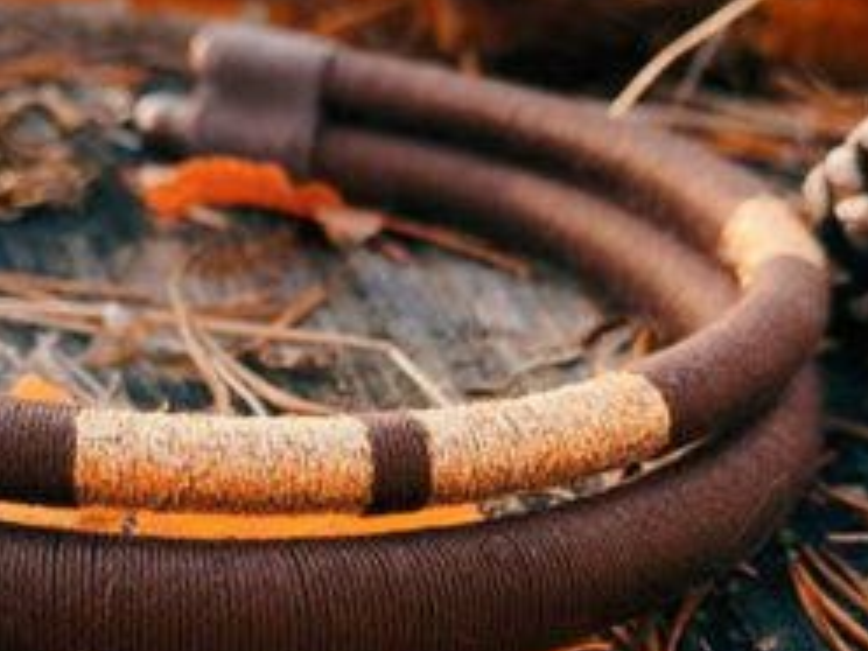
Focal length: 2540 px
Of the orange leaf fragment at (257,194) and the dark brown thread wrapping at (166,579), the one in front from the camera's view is the dark brown thread wrapping.
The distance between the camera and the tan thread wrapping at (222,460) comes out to 24 cm.
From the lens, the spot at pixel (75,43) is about 38 cm away.
